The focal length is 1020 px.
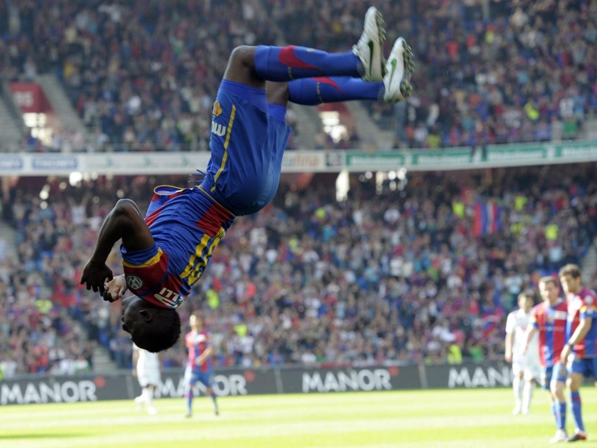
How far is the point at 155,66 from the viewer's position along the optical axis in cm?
3569

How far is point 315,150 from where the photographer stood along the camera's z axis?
1361 inches

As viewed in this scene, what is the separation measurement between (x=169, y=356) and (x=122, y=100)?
9.66 metres

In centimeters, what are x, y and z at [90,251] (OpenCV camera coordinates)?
(-640, 84, 3150)

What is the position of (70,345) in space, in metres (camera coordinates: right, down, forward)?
(-6.45, 3.44, 28.98)

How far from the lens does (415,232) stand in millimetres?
33755

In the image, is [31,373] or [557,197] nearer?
[31,373]

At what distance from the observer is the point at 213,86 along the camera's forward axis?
116 ft

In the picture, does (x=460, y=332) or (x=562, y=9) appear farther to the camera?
(x=562, y=9)

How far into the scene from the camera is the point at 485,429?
55.6 ft

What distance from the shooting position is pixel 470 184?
35.6 m

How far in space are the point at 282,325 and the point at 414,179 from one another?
8278 millimetres

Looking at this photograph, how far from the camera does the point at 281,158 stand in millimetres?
8572

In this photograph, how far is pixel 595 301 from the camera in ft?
47.4

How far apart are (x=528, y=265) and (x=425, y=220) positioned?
12.3 feet

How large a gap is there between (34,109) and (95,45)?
3081 millimetres

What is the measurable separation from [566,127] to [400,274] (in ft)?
25.2

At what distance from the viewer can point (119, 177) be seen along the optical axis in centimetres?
3420

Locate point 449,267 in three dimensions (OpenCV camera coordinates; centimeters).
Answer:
(481, 139, 3259)

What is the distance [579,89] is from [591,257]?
6.03m

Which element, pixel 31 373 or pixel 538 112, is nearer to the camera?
pixel 31 373
